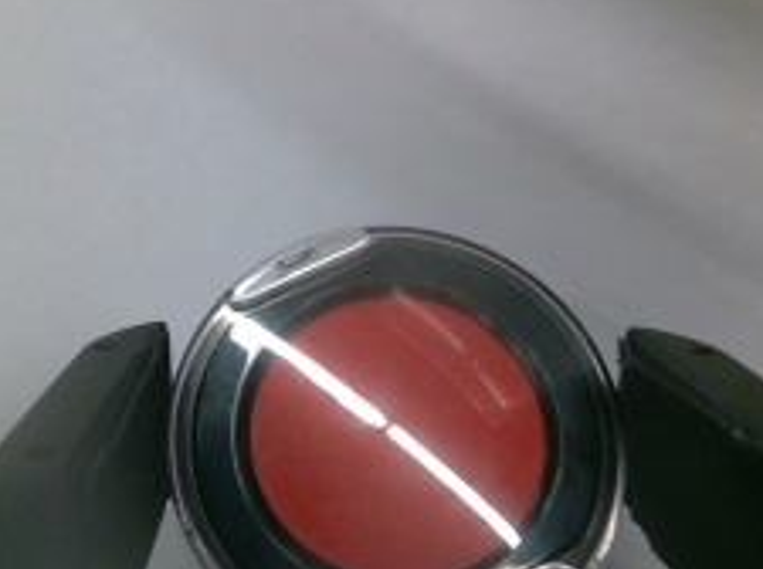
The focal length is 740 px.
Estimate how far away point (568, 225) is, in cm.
14.8
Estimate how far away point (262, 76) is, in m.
0.17
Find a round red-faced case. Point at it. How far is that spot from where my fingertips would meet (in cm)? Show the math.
Where the fingertips would meet: at (386, 374), depth ≈ 11.2 cm
Round red-faced case: at (395, 452), depth ≈ 8.2 cm
Ahead = object depth - fingertip depth = 8.2 - 11.2 = -3.0 cm
Right of the fingertips ≈ -0.1 cm
Down from the fingertips ≈ 0.7 cm
Distance = √(ahead² + right² + down²) = √((-3.0)² + (-0.1)² + 0.7²) = 3.1 cm
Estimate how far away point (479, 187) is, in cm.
15.4
